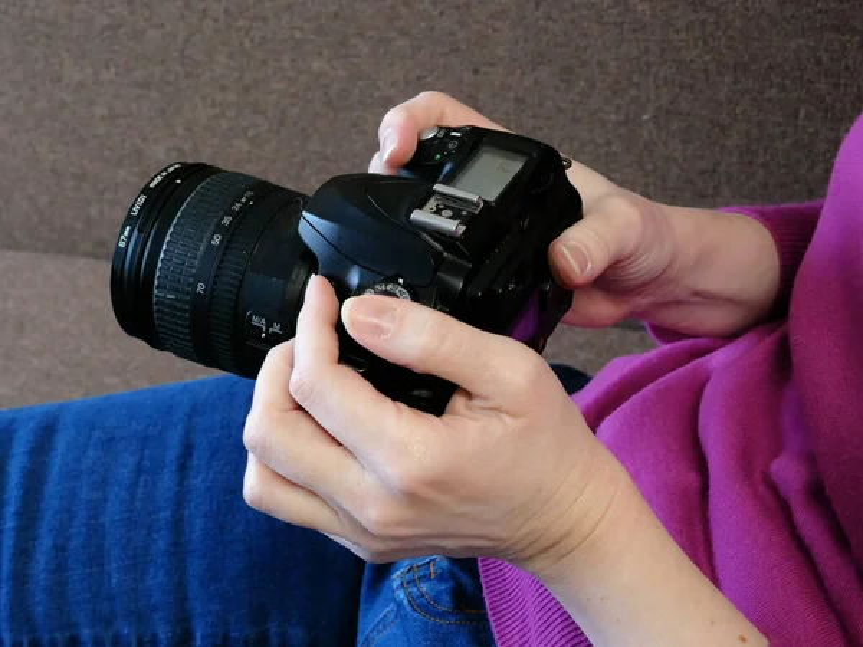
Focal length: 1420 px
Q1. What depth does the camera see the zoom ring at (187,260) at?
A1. About 55.9 centimetres.

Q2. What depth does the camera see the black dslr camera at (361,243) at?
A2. About 51.2 centimetres.

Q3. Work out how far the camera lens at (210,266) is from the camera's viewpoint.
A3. About 55.4 centimetres.

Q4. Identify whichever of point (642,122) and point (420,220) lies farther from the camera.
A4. Point (642,122).

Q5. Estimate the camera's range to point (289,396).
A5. About 49.9 centimetres.

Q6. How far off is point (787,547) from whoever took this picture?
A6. About 53.1 centimetres.

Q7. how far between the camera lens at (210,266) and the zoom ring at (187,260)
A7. About 1.1 centimetres.

